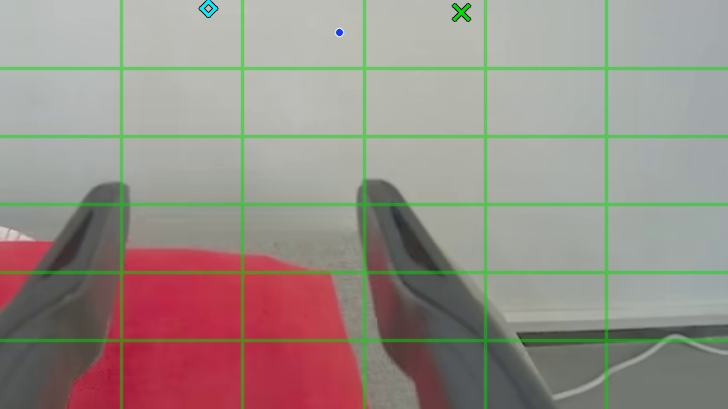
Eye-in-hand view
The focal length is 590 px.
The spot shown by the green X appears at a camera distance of 41.9cm.
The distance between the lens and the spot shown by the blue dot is 40.5cm.
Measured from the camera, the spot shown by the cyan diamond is 36.1cm away.
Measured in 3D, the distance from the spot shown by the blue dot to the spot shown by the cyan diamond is 9.5cm.
